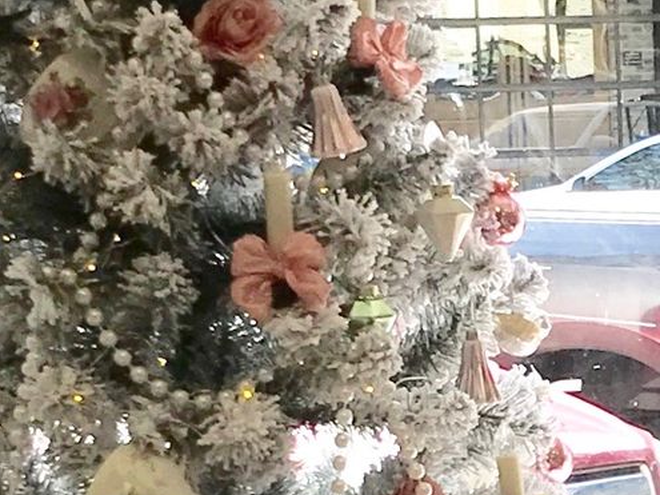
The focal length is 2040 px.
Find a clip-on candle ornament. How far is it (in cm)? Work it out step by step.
Pixel: (279, 258)
Edges: (266, 324), (280, 167)
Apparent size = sqrt((280 - 266)^2 + (324 - 167)^2) = 158 px
Physical size ≈ 13.5 cm
Distance = focal length * physical size / apparent size = 2040 * 13.5 / 158 = 174.3 cm
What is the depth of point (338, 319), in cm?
174.2
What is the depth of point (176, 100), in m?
1.725
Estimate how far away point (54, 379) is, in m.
1.737
